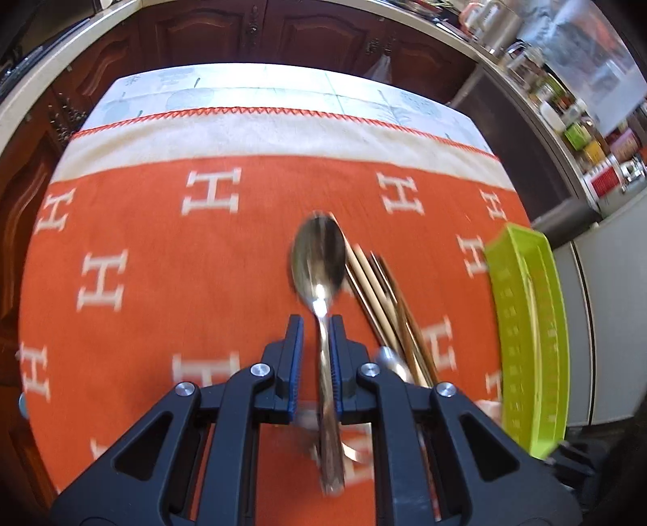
For this image, is the light tabletop at <284, 93> less than 60 cm away from the camera? Yes or no?
yes
Range to the metal spoon at <318, 258> in cm? A rough figure will do.
17
Which one is farther, camera-wise: point <327, 87> or point <264, 296>?
point <327, 87>
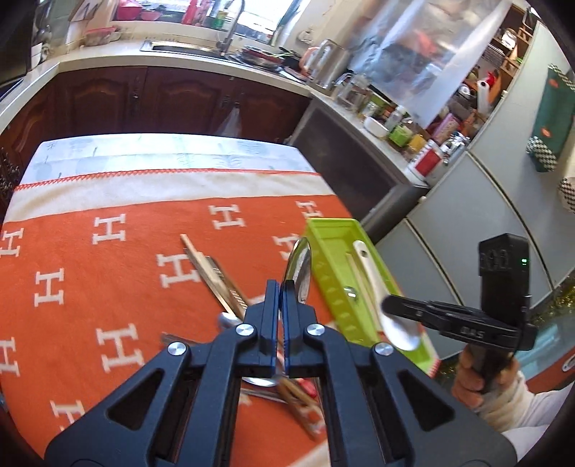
For this image, is point <112, 263> less than 30 cm away from the camera? Yes or no?
yes
Range to point <406, 63> in cm? A rough figure will do.
77
Which one is farther, camera-wise: point <303, 116> or point <401, 311>?
point <303, 116>
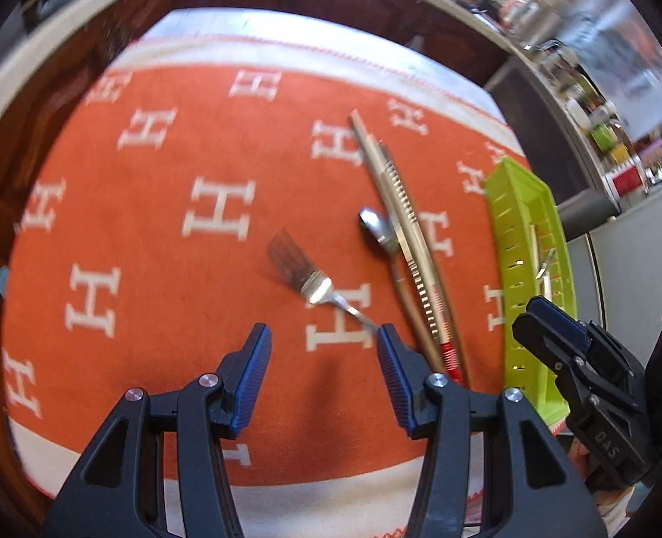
For this image, is the fork at <309, 280> less than 30 cm away from the camera? Yes or no?
yes
Range to the orange cloth at <160, 253> in cm? A rough figure will do.
15
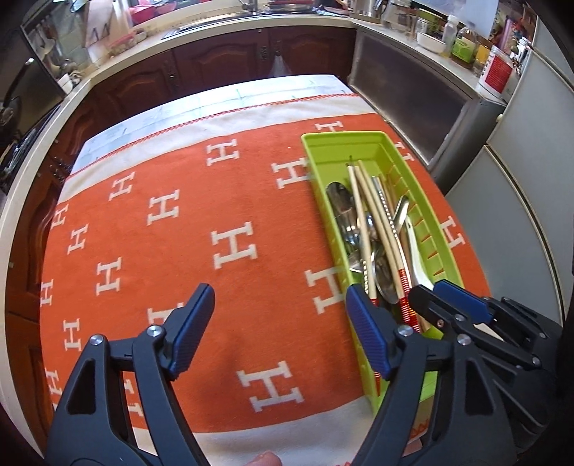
For this image, is the orange H-patterned cloth at <230, 215> less than 10 cm away from the camera? Yes or no?
no
Range to point <224, 336> in cm? A rough figure will do.
18
